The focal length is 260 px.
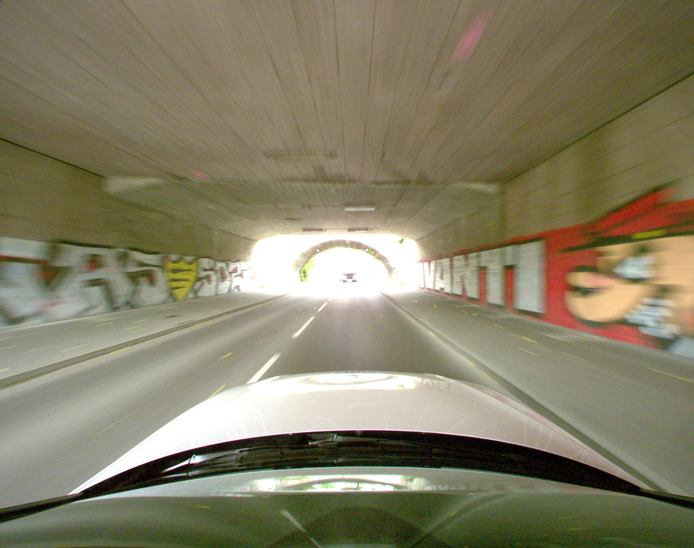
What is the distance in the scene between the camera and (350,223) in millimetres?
17406

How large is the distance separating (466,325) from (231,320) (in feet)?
23.8

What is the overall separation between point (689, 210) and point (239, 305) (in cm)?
1353

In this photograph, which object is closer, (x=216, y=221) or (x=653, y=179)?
(x=653, y=179)

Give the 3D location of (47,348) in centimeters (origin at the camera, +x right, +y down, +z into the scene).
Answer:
(-588, 145, 502)

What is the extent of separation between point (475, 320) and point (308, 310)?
21.1 feet

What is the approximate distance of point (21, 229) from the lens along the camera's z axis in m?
6.58

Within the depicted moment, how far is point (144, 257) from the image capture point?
415 inches

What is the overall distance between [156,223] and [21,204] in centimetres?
455

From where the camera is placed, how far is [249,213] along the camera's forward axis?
14.3m

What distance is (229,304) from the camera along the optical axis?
12162 mm

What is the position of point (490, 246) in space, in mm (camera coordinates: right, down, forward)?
(5600, -1019, 10453)

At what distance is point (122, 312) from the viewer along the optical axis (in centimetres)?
910

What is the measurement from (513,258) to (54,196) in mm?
14177

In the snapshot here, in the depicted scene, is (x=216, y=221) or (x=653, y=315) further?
(x=216, y=221)

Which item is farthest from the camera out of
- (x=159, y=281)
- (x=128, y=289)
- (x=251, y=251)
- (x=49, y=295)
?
(x=251, y=251)

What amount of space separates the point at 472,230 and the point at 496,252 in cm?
236

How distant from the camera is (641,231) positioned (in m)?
4.95

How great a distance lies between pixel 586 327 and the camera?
6.13 meters

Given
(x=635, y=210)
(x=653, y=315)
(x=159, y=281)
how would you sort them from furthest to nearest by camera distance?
(x=159, y=281), (x=635, y=210), (x=653, y=315)

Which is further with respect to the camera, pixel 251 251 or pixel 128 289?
pixel 251 251

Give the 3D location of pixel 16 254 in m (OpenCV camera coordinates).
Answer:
(-8.44, -0.46, 6.52)

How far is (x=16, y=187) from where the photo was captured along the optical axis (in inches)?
258
